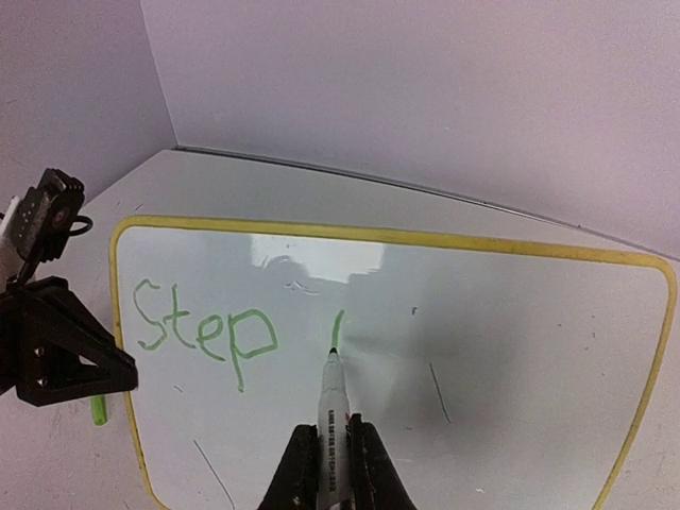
(1) Who's farther from the camera here, point (265, 209) or point (598, 316)?
[A] point (265, 209)
[B] point (598, 316)
Solution: A
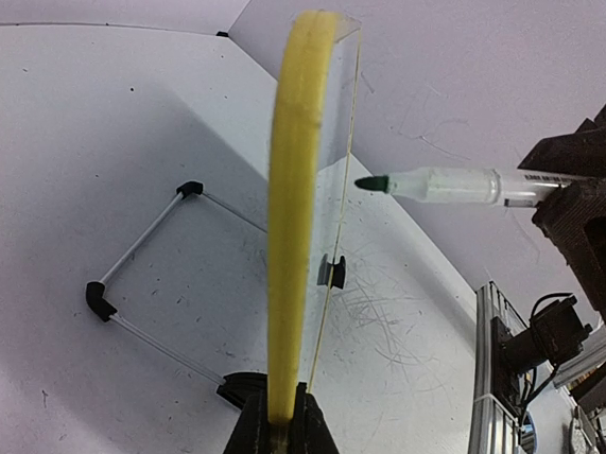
(2) Who's farther from the camera here, point (122, 333) or point (363, 160)?
[A] point (363, 160)
[B] point (122, 333)
Solution: A
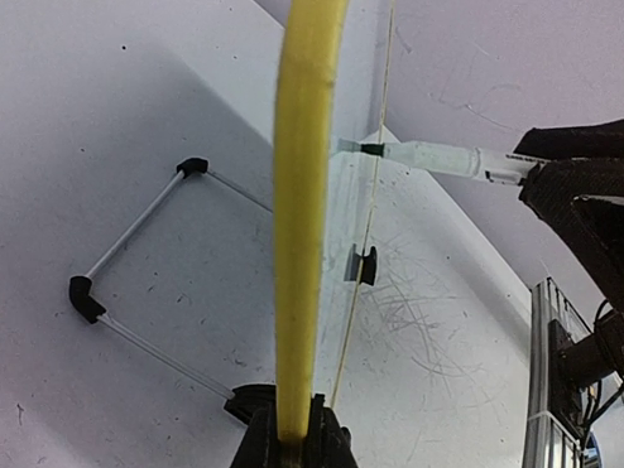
(3) Who's farther from the camera here, point (44, 37) or point (13, 247)?
[A] point (13, 247)
[B] point (44, 37)
Solution: B
